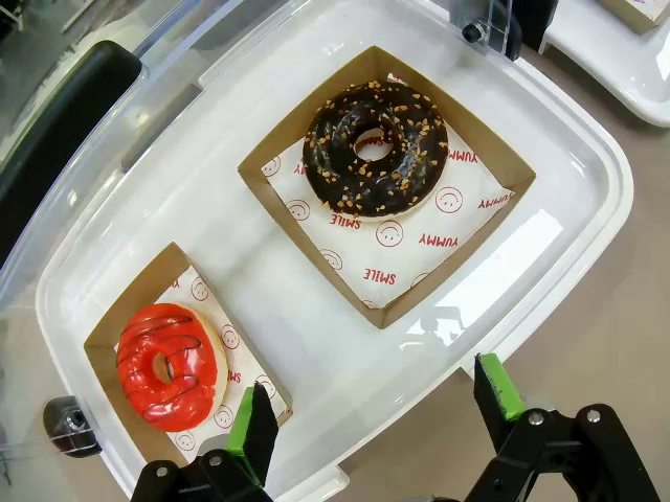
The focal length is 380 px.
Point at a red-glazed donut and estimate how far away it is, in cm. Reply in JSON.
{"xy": [169, 335], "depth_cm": 23.6}
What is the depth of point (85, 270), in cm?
29.9
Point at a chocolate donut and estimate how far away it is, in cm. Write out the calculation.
Pixel: (352, 185)
Edges: (304, 167), (446, 131)
Size in the image = √((446 - 304)² + (167 - 131)²) = 146 px
Physical size ≈ 9.0 cm
Depth = focal length · physical size / size in the image = 380 · 9.0 / 146 = 23.4 cm
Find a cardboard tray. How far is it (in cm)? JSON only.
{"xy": [373, 63], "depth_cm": 23.6}
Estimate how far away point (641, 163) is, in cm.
21.1
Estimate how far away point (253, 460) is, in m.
0.10
